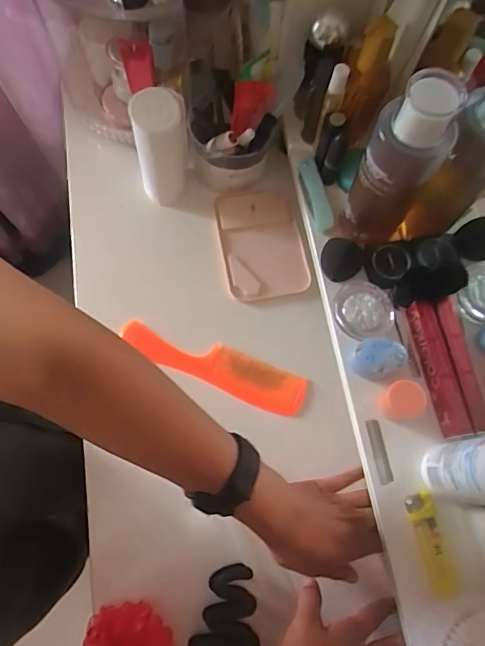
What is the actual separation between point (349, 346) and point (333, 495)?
14.6 centimetres

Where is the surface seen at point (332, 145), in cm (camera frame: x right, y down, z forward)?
(9.1, -18.1, 46.9)

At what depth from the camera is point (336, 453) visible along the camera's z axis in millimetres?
494

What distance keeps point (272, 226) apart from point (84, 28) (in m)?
0.32

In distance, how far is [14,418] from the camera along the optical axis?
1.513ft

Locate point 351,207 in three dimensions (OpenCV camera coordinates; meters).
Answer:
(0.110, -0.116, 0.462)

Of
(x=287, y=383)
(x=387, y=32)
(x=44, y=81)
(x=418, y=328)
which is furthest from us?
(x=44, y=81)

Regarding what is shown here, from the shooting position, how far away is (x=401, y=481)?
0.42 meters

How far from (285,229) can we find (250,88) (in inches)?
6.43

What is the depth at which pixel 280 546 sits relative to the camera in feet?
1.26

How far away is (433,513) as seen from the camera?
0.40 metres

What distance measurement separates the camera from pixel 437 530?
0.40 metres

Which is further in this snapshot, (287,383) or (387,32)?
(287,383)

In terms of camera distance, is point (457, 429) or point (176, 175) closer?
point (457, 429)

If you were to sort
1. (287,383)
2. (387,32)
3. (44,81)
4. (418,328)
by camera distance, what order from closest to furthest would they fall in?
(387,32)
(418,328)
(287,383)
(44,81)

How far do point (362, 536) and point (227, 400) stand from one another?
190mm

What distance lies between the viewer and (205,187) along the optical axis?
1.934 ft

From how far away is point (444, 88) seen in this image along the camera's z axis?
343 millimetres

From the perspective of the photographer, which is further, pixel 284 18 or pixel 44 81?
pixel 44 81

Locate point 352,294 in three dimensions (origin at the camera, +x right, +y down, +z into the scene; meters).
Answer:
(0.113, -0.030, 0.474)

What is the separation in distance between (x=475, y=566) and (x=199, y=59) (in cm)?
60.4

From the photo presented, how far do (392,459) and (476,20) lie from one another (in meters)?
0.40

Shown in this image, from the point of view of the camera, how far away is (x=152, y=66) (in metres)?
0.50
